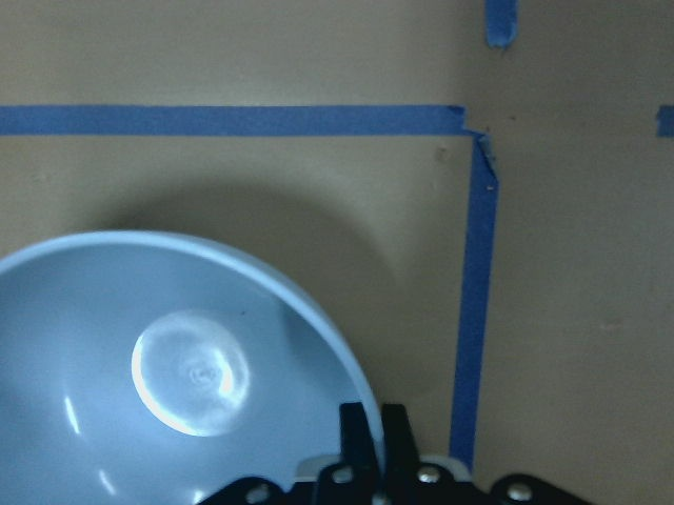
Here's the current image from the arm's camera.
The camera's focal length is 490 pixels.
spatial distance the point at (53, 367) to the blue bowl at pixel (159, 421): 43 mm.
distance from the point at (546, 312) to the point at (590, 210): 39 mm.
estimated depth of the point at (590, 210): 169 mm.
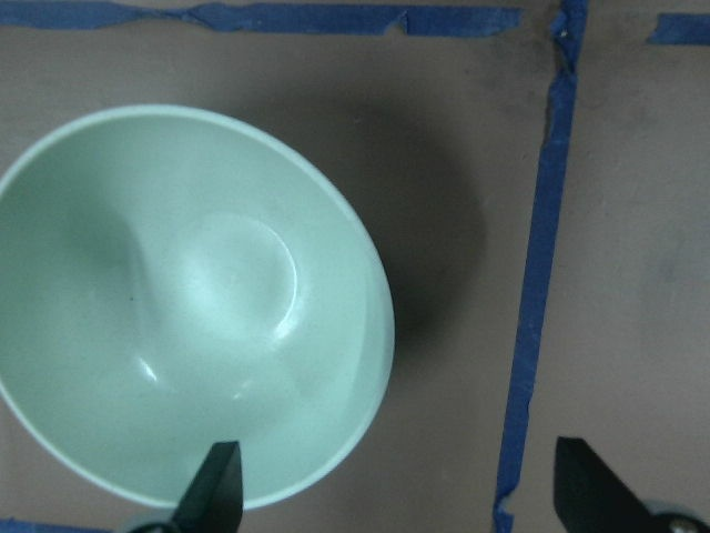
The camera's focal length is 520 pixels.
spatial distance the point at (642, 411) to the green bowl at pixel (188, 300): 192 mm.
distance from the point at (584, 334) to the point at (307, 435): 115 mm.
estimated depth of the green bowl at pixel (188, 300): 208 mm.
